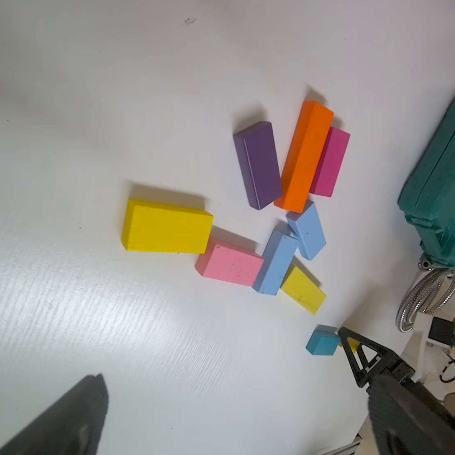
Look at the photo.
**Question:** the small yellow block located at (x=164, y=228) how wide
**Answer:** Approximately 3.1 cm

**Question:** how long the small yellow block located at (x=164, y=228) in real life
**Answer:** Approximately 6.0 cm

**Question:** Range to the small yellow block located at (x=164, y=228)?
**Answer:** Approximately 18.7 cm

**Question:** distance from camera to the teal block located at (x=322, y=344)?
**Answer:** Approximately 38.3 cm

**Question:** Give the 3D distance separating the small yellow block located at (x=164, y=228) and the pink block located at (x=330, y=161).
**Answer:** Approximately 17.0 cm

